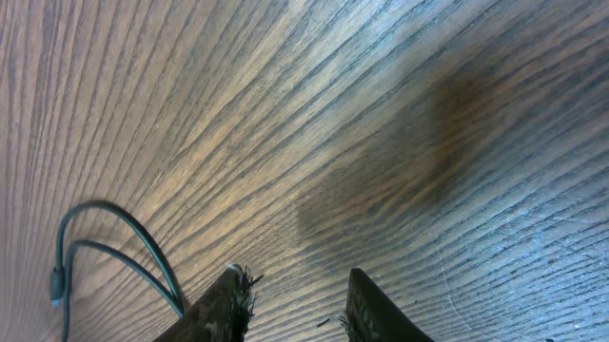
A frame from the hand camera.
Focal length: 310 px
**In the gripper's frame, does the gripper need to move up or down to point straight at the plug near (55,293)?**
You'd move down.

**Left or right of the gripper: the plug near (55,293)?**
Going by the photo, left.

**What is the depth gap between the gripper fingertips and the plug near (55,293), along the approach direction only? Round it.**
12 centimetres more.

